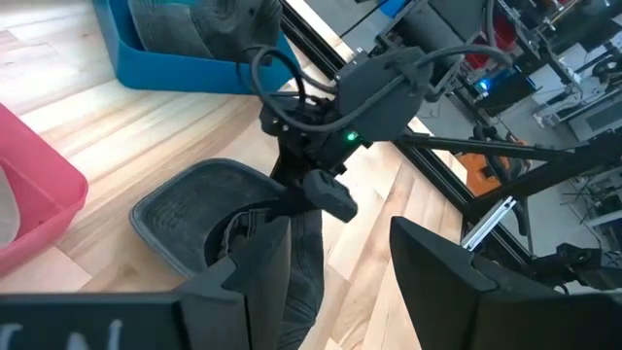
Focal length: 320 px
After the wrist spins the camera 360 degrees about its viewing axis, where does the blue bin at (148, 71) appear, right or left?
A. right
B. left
B
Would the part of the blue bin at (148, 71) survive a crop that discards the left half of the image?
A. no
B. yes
A
